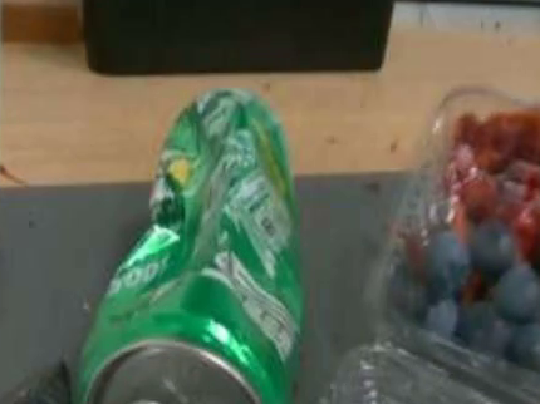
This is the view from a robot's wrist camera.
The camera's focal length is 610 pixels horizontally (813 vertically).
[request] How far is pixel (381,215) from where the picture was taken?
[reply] 12.5in
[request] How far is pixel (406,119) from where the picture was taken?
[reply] 16.9in
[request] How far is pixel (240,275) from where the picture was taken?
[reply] 7.0in
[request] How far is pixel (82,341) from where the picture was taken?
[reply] 9.1in
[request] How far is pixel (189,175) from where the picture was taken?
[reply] 9.3in
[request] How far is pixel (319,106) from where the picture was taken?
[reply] 17.1in
